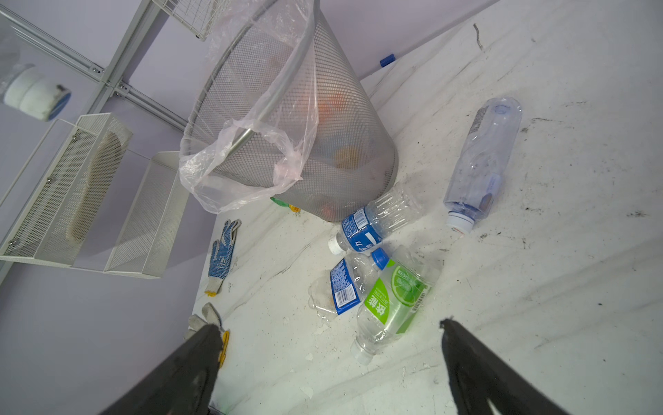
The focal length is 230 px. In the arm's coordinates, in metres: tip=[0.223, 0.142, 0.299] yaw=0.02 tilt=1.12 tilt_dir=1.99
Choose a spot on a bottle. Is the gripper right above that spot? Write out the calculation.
Bottle: pixel (475, 183)
Where the gripper would land: (468, 335)
Error right in the image ≈ 0.060 m
Error up in the image ≈ 0.162 m
Image right, in the arm's axes = (cos(yaw), sin(yaw)) = (cos(0.02), sin(0.02)) = (1.000, 0.020)
Image up, in the arm's axes = (-sin(yaw), cos(yaw)) = (-0.020, 1.000)
Move = error right × image right + error up × image up = 0.060 × (1.000, 0.020) + 0.162 × (-0.020, 1.000) = (0.057, 0.163) m
Goal = tip + move = (0.223, 0.142) + (0.057, 0.163) = (0.280, 0.305) m
Length of the move = √(0.057² + 0.163²) = 0.173 m
Lined up (within 0.02 m)? 0.173 ≥ 0.02, so no
